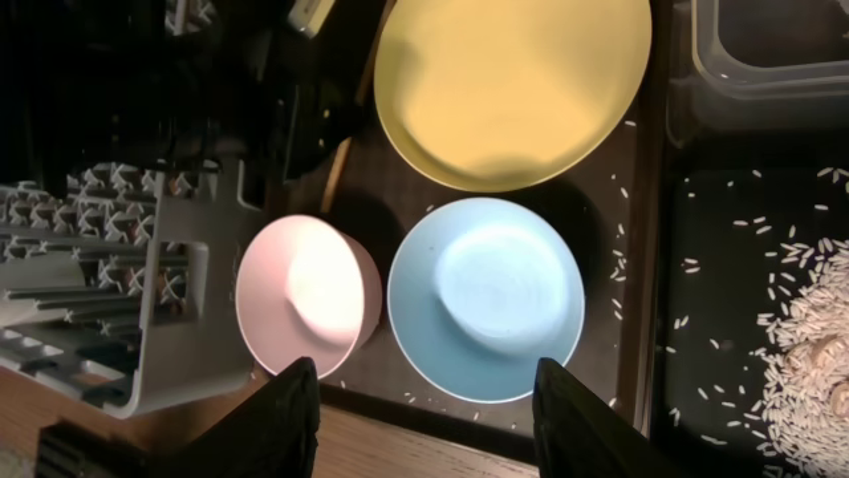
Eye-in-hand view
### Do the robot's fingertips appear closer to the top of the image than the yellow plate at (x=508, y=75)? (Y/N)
N

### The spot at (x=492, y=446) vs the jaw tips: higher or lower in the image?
lower

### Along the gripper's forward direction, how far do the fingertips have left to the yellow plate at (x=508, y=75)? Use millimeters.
246 millimeters

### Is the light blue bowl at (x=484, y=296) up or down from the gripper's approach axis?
down

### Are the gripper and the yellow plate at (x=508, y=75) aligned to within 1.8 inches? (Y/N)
N

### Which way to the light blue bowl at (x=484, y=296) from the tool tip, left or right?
right

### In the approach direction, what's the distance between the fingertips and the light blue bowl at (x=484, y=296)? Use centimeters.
18.0 centimeters

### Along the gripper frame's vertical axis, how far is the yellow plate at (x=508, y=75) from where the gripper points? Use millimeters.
50 millimeters up

